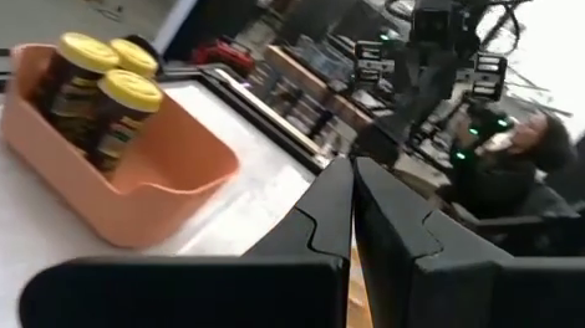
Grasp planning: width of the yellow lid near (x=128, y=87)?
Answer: 48 mm.
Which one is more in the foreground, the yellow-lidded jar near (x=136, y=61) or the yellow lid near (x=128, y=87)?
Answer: The yellow lid.
